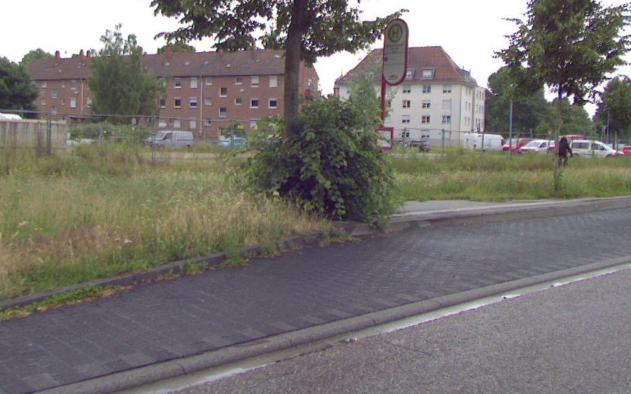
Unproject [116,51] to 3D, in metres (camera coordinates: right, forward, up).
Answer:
(-22.42, 73.85, 15.79)

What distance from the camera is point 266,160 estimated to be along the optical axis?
37.0ft

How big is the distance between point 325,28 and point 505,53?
392 inches

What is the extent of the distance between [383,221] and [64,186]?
16.4 ft

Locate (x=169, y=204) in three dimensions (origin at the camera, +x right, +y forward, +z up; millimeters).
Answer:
(-1914, 8801, -97)

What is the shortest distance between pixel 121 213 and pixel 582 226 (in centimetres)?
842

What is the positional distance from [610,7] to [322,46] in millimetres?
10579

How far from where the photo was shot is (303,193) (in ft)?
35.7

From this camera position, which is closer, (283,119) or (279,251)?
(279,251)

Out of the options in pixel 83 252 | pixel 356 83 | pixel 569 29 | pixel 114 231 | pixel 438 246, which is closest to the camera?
pixel 83 252

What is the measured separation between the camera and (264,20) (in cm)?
1094

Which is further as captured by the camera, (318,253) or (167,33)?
(167,33)

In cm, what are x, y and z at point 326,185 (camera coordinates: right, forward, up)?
(16, 1105, 19)

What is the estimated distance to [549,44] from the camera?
17909 millimetres

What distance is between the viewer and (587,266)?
905 cm

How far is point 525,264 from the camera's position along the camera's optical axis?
871 centimetres

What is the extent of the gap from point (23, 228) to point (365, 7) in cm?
782

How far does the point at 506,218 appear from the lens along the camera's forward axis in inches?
528

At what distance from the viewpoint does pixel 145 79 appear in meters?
74.6

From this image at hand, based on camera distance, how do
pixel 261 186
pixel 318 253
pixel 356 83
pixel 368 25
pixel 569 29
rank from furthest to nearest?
1. pixel 356 83
2. pixel 569 29
3. pixel 368 25
4. pixel 261 186
5. pixel 318 253

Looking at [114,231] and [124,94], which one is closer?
[114,231]

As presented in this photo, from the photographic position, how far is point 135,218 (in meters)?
8.18

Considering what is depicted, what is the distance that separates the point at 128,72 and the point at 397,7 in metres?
65.1
